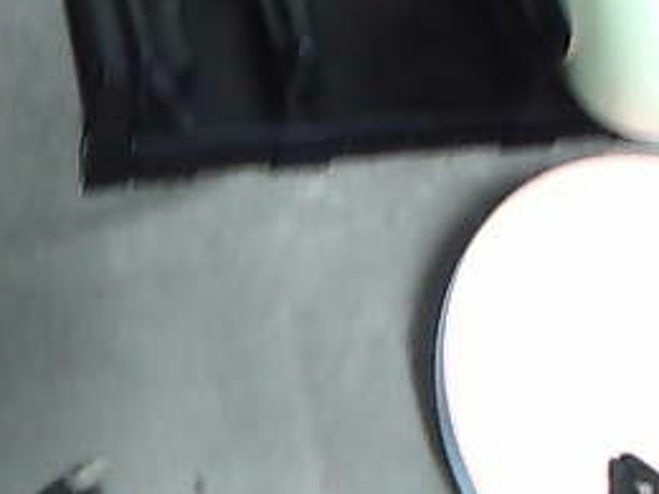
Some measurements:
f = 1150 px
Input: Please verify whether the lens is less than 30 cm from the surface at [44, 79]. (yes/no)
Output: No
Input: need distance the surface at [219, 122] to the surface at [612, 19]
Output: Approximately 15.5 cm.
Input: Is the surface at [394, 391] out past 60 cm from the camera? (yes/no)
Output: No
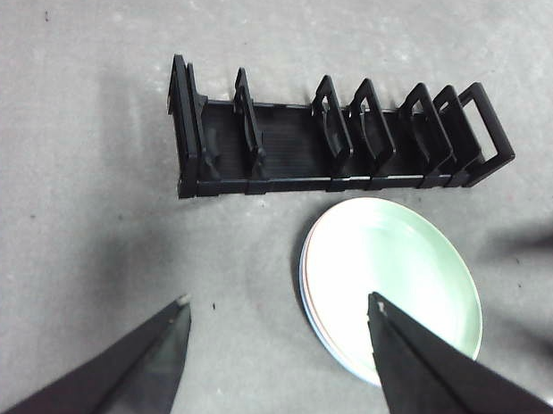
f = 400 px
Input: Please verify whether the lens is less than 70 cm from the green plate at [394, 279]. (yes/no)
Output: Yes
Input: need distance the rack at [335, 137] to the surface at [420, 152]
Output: Approximately 12.7 cm.
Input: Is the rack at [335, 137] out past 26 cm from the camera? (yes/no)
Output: Yes
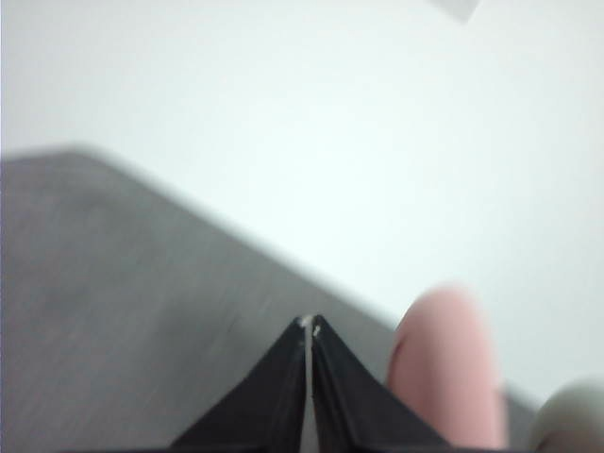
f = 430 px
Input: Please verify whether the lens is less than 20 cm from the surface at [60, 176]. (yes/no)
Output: No
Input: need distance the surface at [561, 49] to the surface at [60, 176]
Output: Approximately 74.7 cm.
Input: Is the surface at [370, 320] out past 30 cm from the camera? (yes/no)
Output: Yes
